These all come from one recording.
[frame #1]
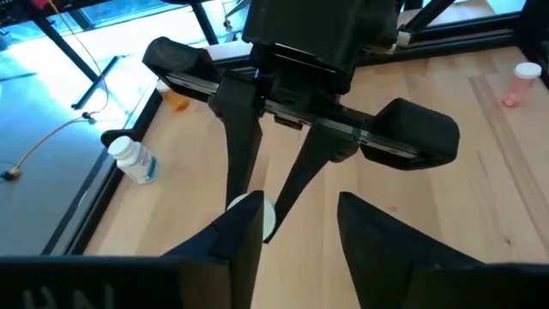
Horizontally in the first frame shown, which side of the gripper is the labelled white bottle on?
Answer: left
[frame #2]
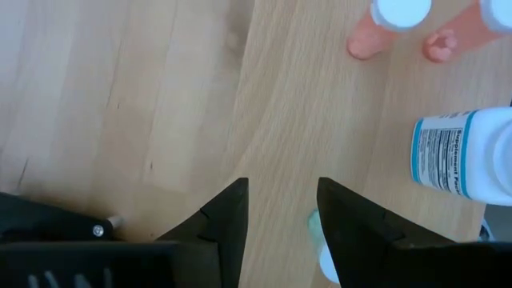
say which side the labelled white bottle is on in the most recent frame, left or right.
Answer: right
